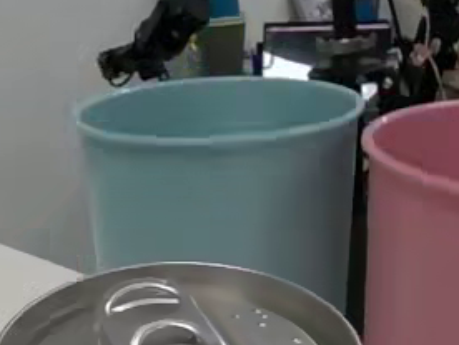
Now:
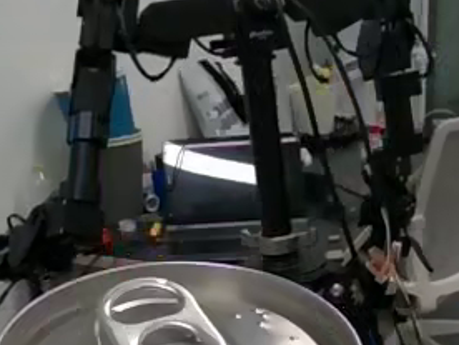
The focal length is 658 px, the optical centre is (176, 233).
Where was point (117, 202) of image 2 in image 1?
hidden
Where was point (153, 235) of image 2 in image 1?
hidden
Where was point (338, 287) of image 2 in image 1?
[389, 82]
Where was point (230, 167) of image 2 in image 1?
hidden
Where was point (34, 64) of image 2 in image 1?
out of view
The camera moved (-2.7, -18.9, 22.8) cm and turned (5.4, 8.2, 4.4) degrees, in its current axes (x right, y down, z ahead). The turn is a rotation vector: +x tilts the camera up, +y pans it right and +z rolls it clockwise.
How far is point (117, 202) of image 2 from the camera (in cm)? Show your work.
Same point in image 1: hidden, so can't triangulate
Depth by eye ≈ 173.0 cm
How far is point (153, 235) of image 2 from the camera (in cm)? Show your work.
Same point in image 1: hidden, so can't triangulate
Depth by eye ≈ 166.3 cm
